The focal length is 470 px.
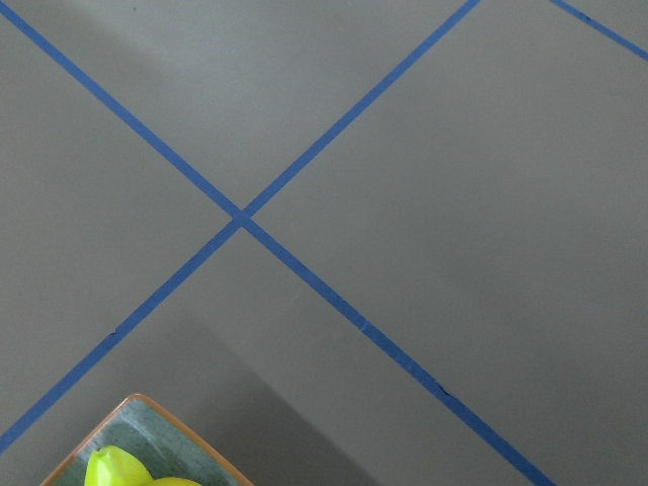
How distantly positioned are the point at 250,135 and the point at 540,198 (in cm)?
26.5

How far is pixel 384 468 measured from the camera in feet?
1.104

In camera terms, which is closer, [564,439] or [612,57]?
[564,439]

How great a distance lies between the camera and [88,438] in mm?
283

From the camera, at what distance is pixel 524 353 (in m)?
0.367

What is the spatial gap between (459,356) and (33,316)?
1.097 feet

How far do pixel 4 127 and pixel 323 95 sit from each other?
294 millimetres

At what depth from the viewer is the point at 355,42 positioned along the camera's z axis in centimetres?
47.2

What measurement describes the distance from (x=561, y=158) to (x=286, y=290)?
0.910 feet

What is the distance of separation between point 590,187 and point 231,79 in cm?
34.6

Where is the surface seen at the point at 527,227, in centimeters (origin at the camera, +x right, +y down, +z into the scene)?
(17.5, -1.5, 40.4)

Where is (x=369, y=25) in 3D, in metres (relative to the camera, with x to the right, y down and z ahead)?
(0.046, -0.224, 0.480)

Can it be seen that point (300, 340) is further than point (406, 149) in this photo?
No

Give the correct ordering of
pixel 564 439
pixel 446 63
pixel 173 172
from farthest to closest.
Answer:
pixel 446 63
pixel 173 172
pixel 564 439

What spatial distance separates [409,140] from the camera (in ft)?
1.420

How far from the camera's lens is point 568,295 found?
1.259 ft

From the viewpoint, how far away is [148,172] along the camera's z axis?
0.415 m

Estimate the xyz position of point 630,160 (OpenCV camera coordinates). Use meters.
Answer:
(0.281, -0.078, 0.429)

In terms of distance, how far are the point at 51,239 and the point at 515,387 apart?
0.392m

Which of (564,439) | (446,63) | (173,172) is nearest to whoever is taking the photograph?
(564,439)

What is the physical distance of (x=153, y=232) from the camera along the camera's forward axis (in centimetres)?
39.5

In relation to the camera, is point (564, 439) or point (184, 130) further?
point (184, 130)

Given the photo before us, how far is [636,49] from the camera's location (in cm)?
47.6
